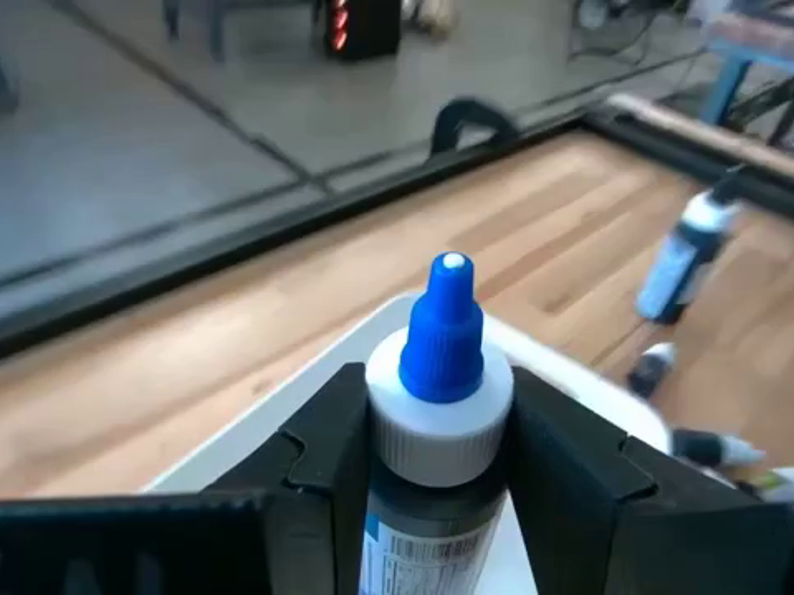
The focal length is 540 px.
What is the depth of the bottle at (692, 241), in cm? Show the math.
Real size ≈ 3.3 cm
Endpoints: (673, 231), (717, 255)
Apparent size = √((717 - 673)² + (255 - 231)²) = 50 px
Depth = focal length · real size / apparent size = 540 · 3.3 / 50 = 35.6 cm
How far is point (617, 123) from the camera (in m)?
0.67
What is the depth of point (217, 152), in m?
2.42
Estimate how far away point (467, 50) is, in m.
3.92
